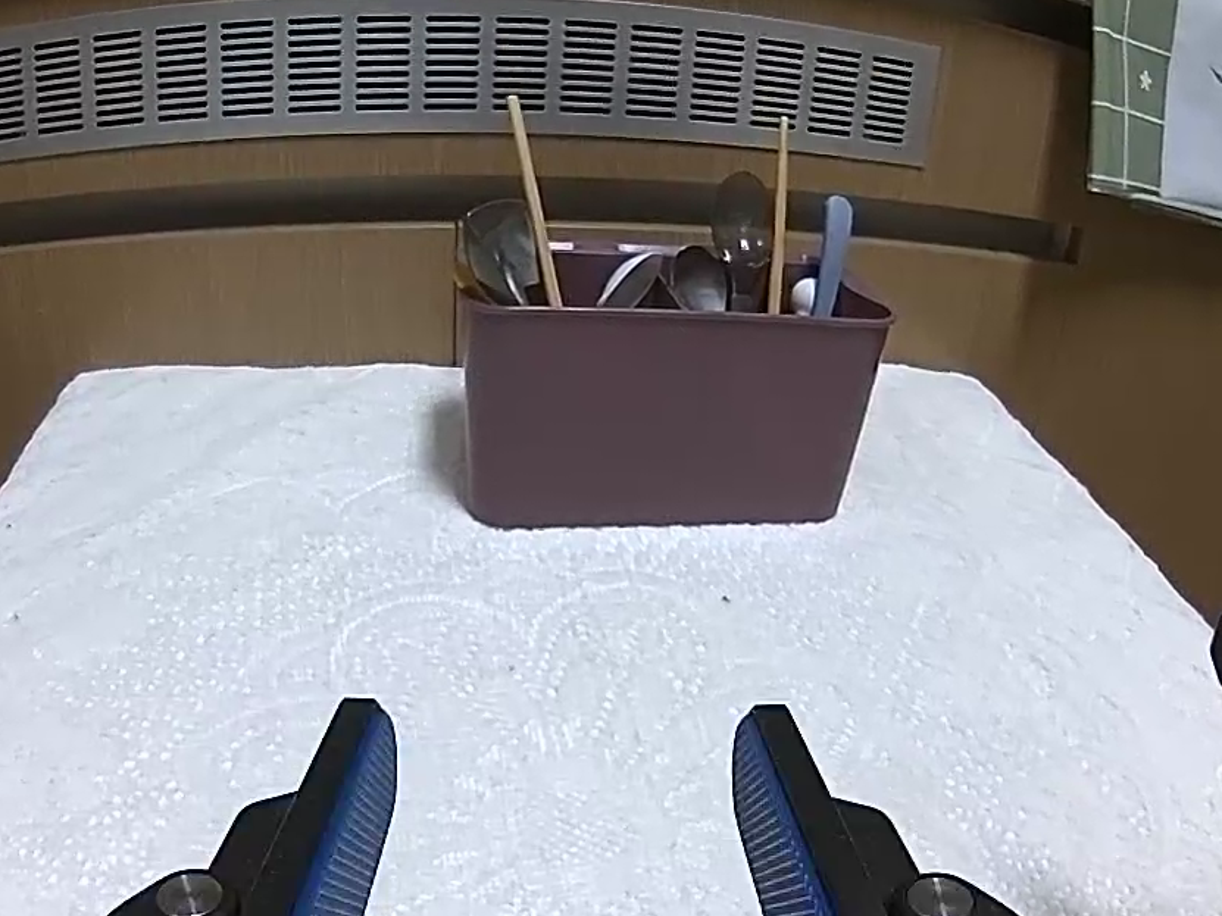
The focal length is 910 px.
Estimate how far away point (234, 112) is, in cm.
44.4
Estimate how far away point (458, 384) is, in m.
0.52
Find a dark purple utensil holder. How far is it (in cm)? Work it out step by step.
Pixel: (600, 416)
Edge pixels: (465, 388), (871, 388)
Apparent span = 871 − 465 = 406 px
Actual span ≈ 17.8 cm
Distance = focal length × actual span ÷ apparent span = 910 × 17.8 ÷ 406 = 39.9 cm
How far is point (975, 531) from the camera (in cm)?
41.9
